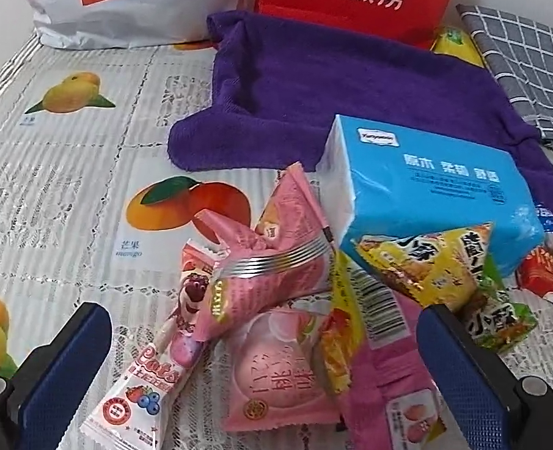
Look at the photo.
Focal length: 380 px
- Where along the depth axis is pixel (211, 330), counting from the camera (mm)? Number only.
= 179
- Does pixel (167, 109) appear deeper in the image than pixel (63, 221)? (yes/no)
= Yes.
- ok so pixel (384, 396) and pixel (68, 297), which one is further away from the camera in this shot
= pixel (68, 297)
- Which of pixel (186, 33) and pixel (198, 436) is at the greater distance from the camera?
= pixel (186, 33)
